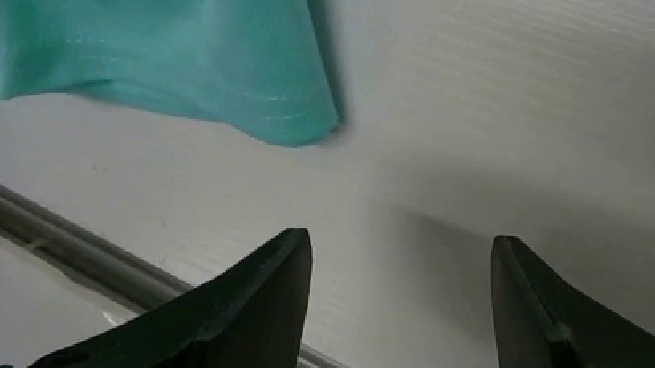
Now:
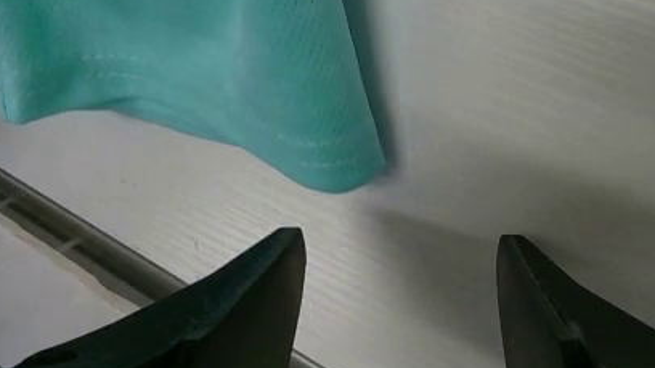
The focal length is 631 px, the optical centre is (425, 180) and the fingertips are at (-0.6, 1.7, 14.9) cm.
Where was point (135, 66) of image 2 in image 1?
[114, 49]
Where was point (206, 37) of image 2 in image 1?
[181, 18]
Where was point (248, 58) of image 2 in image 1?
[219, 25]
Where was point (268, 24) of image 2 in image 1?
out of view
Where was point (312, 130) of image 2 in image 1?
[274, 85]
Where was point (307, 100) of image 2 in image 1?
[270, 58]
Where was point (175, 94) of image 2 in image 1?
[150, 72]
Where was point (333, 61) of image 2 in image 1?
[293, 25]
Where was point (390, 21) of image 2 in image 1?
out of view
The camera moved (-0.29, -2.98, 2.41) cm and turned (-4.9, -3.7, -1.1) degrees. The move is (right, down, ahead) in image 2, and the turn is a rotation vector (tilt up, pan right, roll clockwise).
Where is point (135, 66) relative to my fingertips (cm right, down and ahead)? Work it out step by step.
Match in image 1: (114, 49)
Lens distortion: small
Without the rotation = (114, 49) rotated by (4.9, 3.7, 1.1) degrees = (160, -9)
Disparity in y = -9 - 66 = -75 px
Pixels from centre = -9 - 180 = -189 px
Depth = (focal length * move down - pixels from centre * move ahead) / disparity = (631 * (-2.98) - (-189) * 2.41) / (-75) = (-1880.38 - (-455.49)) / (-75) = -1424.89 / (-75) = 19.0 cm
Right of the camera = (x - centre x) * depth / focal length = (135 - 425) * 19.0 / 631 = -8.7 cm
Down from the camera = (y - centre y) * depth / focal length = (66 - 180) * 19.0 / 631 = -3.4 cm
From the fingertips = (right, down, depth) - fingertips = (-8.7, -3.4, 19.0) - (-0.6, 1.7, 14.9) = (-8.1, -5.1, 4.1) cm
Would closing now pinch that exact spot? no
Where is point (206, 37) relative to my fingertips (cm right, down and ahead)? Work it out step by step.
Match in image 1: (181, 18)
Lens distortion: small
Without the rotation = (181, 18) rotated by (4.9, 3.7, 1.1) degrees = (225, -41)
Disparity in y = -41 - 37 = -78 px
Pixels from centre = -41 - 180 = -221 px
Depth = (focal length * move down - pixels from centre * move ahead) / disparity = (631 * (-2.98) - (-221) * 2.41) / (-78) = (-1880.38 - (-532.61)) / (-78) = -1347.77 / (-78) = 17.3 cm
Right of the camera = (x - centre x) * depth / focal length = (206 - 425) * 17.3 / 631 = -6.0 cm
Down from the camera = (y - centre y) * depth / focal length = (37 - 180) * 17.3 / 631 = -3.9 cm
From the fingertips = (right, down, depth) - fingertips = (-6.0, -3.9, 17.3) - (-0.6, 1.7, 14.9) = (-5.4, -5.6, 2.4) cm
Would closing now pinch that exact spot? no
